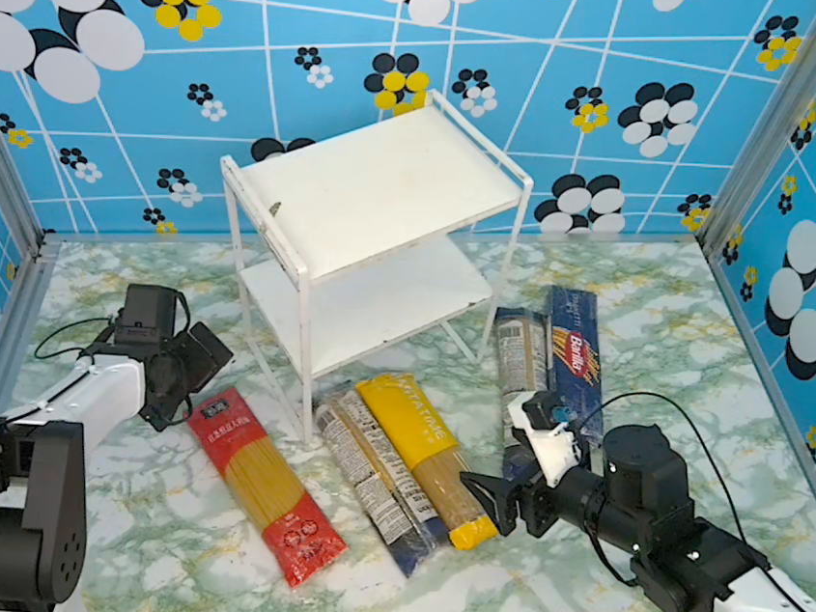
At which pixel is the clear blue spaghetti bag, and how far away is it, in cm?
(356, 443), 94.2 cm
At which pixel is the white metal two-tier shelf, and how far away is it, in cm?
(354, 240), 76.6 cm
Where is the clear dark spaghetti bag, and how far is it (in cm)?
(522, 336), 105.5 cm
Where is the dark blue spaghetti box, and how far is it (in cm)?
(566, 308), 108.3 cm
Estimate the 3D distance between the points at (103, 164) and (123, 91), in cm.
15.0
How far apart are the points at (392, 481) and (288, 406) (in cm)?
19.2
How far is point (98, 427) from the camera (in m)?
0.605
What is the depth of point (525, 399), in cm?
72.0
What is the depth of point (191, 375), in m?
0.882
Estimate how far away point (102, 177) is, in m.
1.180
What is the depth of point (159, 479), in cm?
94.9
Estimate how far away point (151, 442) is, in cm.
98.4
